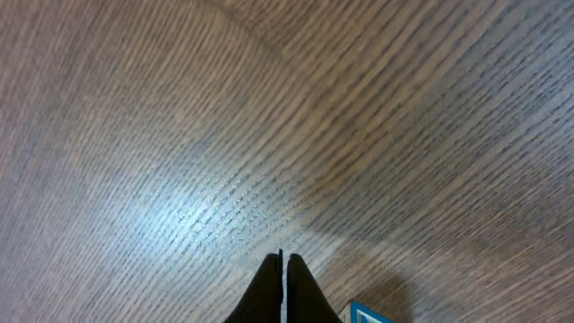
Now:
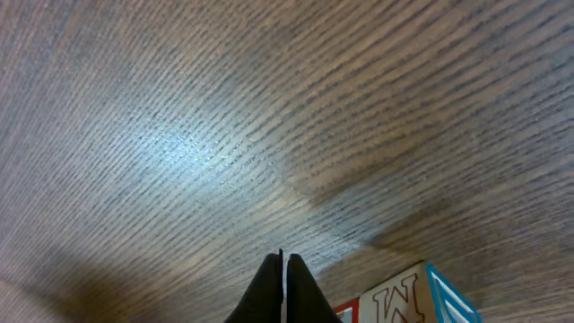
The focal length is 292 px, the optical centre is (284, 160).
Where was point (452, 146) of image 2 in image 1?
[349, 207]
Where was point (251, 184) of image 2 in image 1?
[203, 267]
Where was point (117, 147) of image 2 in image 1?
[85, 256]
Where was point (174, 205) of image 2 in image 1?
[143, 298]
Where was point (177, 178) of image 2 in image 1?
[141, 272]
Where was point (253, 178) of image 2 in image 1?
[204, 262]
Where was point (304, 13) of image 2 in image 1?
[210, 129]
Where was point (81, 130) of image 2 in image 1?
[51, 247]
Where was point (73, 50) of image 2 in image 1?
[36, 183]
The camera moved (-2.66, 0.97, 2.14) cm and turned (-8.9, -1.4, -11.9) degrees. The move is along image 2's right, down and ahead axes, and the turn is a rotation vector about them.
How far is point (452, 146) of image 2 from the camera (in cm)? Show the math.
In image 1: (349, 207)
Lens distortion: small
Without the rotation = (349, 207) rotated by (8.9, 1.4, 11.9) degrees = (349, 175)
Parallax in x = 349 - 452 = -103 px
Pixels from centre = 349 - 284 = 65 px
Depth = (focal length * move right - pixels from centre * move ahead) / parallax = (292 * (-2.66) - 65 * 2.14) / (-103) = (-776.72 - 139.1) / (-103) = -915.82 / (-103) = 8.9 cm
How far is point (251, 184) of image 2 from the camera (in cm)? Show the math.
In image 1: (203, 267)
Lens distortion: small
Without the rotation = (203, 267) rotated by (8.9, 1.4, 11.9) degrees = (199, 201)
Parallax in x = 199 - 251 = -52 px
Pixels from centre = 199 - 284 = -85 px
Depth = (focal length * move right - pixels from centre * move ahead) / parallax = (292 * (-2.66) - (-85) * 2.14) / (-52) = (-776.72 - (-181.9)) / (-52) = -594.82 / (-52) = 11.4 cm
